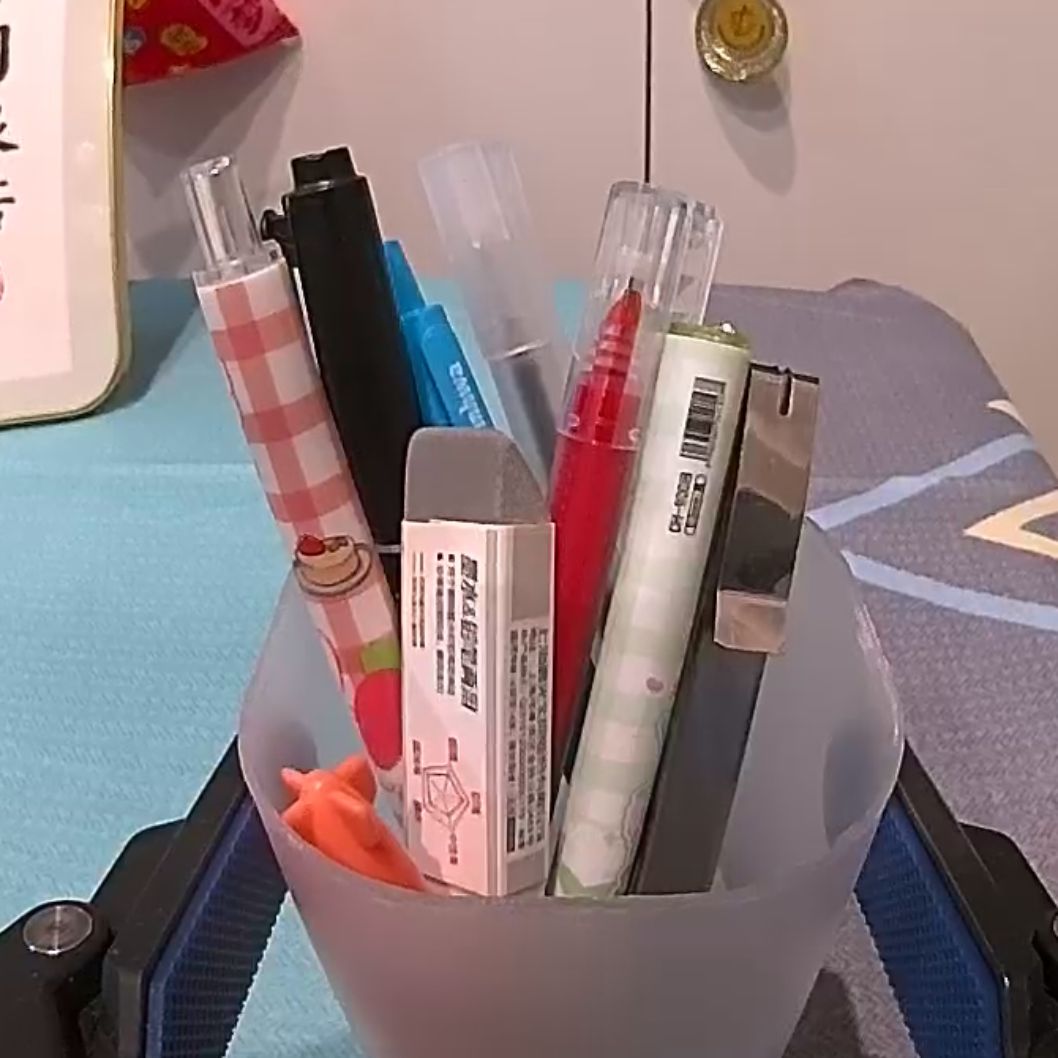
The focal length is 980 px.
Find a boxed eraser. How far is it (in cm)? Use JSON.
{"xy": [479, 686], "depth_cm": 10.5}
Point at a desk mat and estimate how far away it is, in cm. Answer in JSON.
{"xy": [76, 544], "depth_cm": 28.0}
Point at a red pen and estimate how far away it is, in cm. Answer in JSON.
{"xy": [605, 480], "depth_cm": 11.2}
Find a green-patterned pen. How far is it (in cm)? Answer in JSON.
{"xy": [660, 591], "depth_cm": 11.0}
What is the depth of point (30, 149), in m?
0.33
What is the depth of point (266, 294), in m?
0.10
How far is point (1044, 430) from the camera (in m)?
0.64
